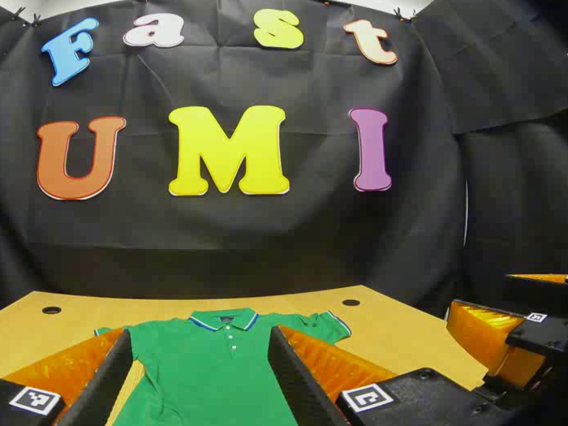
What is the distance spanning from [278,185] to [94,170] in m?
0.581

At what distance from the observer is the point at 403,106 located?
0.869 m

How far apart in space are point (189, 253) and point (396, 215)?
71.2 centimetres

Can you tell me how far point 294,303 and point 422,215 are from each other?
559mm

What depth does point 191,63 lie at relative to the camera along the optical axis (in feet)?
2.303

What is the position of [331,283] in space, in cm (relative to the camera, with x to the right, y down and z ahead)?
(18.0, 27.7, 88.9)

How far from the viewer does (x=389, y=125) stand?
88.5 centimetres

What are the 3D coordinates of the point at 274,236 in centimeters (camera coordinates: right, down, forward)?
(-2.8, 8.3, 81.3)

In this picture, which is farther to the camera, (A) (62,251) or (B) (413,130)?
(B) (413,130)

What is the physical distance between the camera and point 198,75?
0.712 metres

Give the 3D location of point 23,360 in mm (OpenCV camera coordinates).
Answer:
(-396, 305, 196)

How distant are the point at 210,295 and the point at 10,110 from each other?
101.6 centimetres

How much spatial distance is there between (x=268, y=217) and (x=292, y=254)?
15.7 cm

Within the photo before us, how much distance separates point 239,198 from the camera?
775 mm

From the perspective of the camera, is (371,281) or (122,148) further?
(371,281)

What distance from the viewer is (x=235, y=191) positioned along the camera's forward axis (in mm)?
770

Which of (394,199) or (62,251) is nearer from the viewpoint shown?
(62,251)

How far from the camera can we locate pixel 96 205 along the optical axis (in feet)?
2.046

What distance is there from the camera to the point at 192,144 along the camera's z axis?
721 mm

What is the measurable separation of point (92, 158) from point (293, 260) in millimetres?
740

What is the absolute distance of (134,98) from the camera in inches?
25.88
